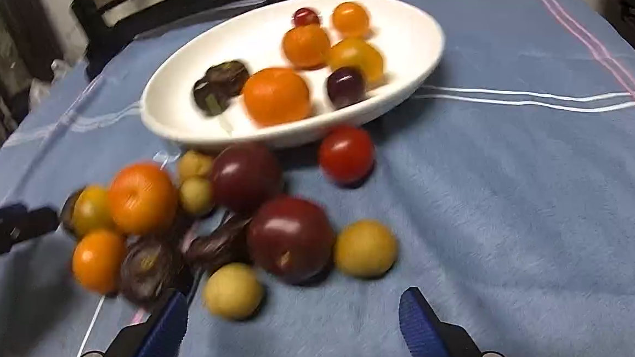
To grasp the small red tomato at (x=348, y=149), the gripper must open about 1.2 inches.
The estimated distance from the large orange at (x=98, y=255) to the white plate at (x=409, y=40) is 11.1 inches.
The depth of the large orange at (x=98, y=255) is 6.5 inches.
